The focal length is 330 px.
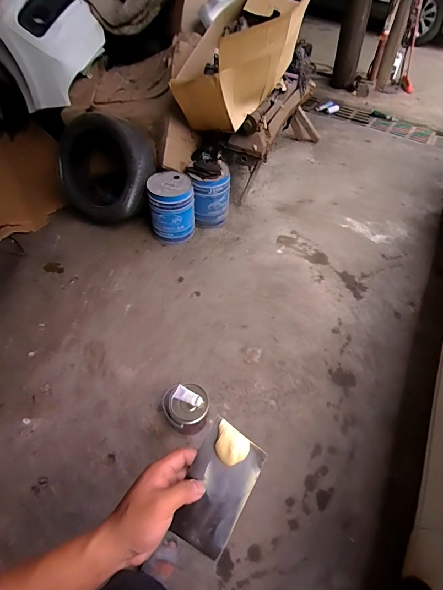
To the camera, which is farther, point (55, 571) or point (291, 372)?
point (291, 372)

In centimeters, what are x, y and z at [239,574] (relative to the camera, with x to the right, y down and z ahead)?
(6.2, 93.3, 110.8)

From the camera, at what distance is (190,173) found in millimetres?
2034

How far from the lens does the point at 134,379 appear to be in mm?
1537

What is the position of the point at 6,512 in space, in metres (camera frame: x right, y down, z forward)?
(-0.775, 0.788, 1.207)

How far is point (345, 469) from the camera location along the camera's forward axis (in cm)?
129.1

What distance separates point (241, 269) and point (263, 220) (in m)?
0.56

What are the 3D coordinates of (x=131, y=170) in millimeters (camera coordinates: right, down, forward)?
(-514, -710, 1891)

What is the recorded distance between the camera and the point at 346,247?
221.0cm

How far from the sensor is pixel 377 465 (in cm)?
131.4

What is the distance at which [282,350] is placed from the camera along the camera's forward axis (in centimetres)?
165.3

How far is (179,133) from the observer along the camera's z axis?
6.640ft

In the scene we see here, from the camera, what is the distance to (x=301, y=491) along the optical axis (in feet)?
4.14

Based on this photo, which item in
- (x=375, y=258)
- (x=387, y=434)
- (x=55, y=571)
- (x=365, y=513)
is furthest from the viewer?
(x=375, y=258)

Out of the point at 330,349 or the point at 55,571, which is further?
the point at 330,349

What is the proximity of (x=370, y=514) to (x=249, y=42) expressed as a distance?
217.0 centimetres

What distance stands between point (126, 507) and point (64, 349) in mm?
1421

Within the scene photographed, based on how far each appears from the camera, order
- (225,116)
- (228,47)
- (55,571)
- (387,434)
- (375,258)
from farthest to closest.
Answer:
1. (375,258)
2. (225,116)
3. (228,47)
4. (387,434)
5. (55,571)

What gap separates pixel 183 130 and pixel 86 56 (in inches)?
38.24

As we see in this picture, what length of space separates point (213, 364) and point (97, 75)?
7.175 feet

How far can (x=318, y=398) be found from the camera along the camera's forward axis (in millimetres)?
1510

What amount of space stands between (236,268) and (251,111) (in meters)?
0.95

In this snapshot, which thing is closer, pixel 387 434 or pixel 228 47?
pixel 387 434
